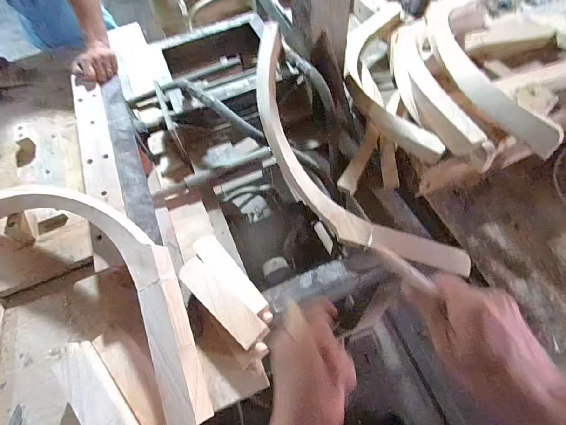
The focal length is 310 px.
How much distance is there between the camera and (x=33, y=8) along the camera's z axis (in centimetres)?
96.0

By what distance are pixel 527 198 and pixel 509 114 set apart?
21.5cm

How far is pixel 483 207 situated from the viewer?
658mm

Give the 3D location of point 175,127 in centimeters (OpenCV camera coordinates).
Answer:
(-23.7, -18.7, 68.9)

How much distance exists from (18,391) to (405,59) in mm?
948

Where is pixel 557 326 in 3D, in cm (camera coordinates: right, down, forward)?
(45.9, 19.1, 52.4)

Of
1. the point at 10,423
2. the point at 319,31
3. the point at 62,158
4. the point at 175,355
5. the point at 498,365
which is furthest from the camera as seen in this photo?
the point at 62,158

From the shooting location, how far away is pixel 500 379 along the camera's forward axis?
0.727 feet

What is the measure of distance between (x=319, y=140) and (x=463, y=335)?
59.4 cm

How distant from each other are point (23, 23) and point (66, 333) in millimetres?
1031

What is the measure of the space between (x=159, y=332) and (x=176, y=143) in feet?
1.379

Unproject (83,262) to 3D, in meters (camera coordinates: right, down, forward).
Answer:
(-0.384, 0.095, 0.604)

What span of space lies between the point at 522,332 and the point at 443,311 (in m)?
0.054

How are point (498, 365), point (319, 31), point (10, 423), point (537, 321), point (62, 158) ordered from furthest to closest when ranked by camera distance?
point (62, 158), point (319, 31), point (537, 321), point (10, 423), point (498, 365)

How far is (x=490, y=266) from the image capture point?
588 mm

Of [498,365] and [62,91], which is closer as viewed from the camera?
[498,365]

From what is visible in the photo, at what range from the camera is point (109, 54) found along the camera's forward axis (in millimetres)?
754

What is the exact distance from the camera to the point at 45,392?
49.8 cm

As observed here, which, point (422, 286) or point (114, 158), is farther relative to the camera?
point (114, 158)

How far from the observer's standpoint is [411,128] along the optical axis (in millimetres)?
601

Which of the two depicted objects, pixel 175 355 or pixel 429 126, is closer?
pixel 175 355

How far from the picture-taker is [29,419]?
48.0 cm

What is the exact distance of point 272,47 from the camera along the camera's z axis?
66.7 cm
